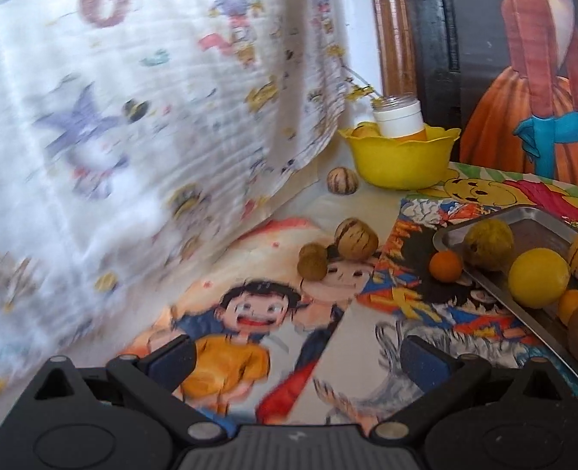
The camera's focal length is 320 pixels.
How far back from the lens is the white-capped jar?
47.1 cm
Point to a loose orange.
(x=445, y=265)
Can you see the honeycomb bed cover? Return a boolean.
False
Check whether the camera can see a greenish fruit. Return a boolean.
True
Could you estimate how far the surface at (x=454, y=74) is from the camera?
70.0 cm
Do you see a lemon anywhere? Return a boolean.
True
